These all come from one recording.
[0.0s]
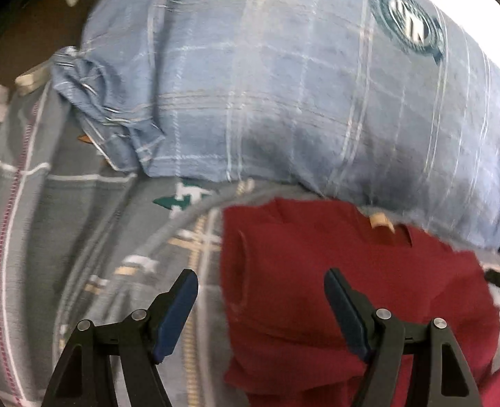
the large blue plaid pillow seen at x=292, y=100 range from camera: 231 mm.
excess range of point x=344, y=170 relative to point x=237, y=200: 38 mm.
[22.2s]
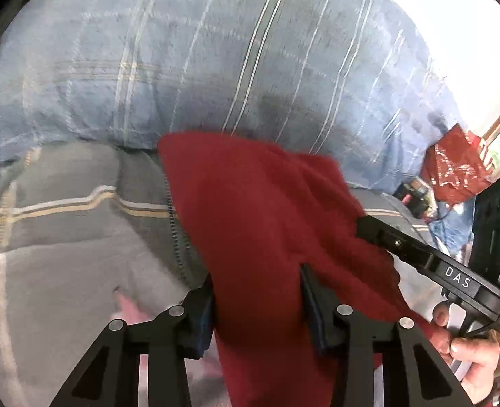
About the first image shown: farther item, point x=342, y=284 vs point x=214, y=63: Point x=214, y=63.
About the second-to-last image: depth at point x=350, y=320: 67 mm.
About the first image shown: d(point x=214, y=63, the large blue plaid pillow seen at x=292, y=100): 107 mm.
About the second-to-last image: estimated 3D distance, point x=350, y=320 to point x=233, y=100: 244 mm.
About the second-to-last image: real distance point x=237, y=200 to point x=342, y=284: 160 mm.
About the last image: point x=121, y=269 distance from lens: 132 mm.
